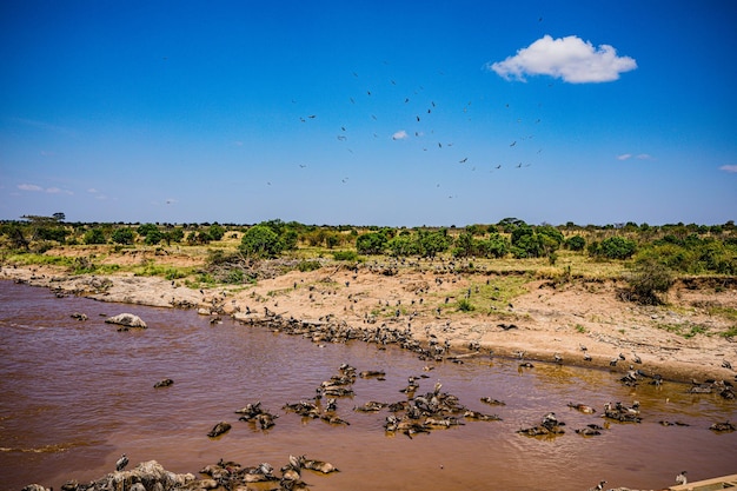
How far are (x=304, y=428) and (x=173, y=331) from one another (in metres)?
13.0

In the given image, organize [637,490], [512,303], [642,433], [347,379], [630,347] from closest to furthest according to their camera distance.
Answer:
1. [637,490]
2. [642,433]
3. [347,379]
4. [630,347]
5. [512,303]

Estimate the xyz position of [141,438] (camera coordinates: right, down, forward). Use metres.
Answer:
(-5.60, 4.77, 11.48)

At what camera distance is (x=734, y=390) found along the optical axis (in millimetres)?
15438

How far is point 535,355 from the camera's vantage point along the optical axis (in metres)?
19.0

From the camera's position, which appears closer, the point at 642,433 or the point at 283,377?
the point at 642,433

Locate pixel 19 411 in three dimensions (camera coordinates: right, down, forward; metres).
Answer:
(-9.80, 4.66, 13.05)

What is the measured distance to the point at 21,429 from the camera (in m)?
11.9

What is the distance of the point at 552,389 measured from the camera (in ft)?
51.3

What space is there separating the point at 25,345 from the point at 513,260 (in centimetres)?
3125

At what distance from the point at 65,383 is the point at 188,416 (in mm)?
5649

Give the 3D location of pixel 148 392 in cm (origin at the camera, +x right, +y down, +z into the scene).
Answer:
(-689, 462, 1458)

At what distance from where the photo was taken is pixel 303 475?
986 centimetres

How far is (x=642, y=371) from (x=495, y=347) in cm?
538

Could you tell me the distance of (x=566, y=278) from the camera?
2583cm

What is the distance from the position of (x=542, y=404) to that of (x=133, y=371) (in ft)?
45.8

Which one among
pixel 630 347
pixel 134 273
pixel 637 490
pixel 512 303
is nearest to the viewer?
pixel 637 490

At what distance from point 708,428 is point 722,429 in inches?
12.4

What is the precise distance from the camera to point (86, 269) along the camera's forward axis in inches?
1543

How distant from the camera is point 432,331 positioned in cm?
2175

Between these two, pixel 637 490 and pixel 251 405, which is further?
pixel 251 405

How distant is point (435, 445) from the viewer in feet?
37.5

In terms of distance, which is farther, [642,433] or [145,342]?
[145,342]
